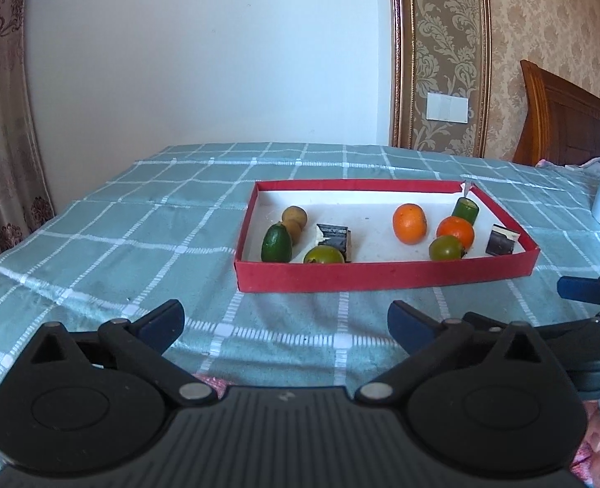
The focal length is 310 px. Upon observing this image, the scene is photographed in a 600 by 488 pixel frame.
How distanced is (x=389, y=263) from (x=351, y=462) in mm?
214

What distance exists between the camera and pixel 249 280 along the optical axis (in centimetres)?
25.7

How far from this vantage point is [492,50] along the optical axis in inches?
32.19

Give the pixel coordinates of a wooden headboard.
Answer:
(564, 118)

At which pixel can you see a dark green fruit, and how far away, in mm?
[277, 243], 287 mm

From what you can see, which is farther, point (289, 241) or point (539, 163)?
point (539, 163)

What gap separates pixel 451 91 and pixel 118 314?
1056 millimetres

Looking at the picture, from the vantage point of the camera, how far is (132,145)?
2.839 ft

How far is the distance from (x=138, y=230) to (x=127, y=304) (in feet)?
0.481

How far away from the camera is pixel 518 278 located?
0.271 meters

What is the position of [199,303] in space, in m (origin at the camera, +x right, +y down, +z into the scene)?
(-0.086, 0.052, 0.252)

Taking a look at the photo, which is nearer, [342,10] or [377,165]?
[377,165]

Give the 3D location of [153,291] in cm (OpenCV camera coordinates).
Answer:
(-13.6, 4.5, 26.3)

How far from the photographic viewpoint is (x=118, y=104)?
0.789 m

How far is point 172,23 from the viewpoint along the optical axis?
69.5cm

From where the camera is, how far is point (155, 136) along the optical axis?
866mm

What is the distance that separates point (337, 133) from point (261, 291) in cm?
80.7

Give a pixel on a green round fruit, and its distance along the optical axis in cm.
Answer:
(323,255), 26.1 cm

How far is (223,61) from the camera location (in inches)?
30.96

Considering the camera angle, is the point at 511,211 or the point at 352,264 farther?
the point at 511,211

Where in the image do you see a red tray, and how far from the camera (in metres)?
(377, 276), 0.255 metres
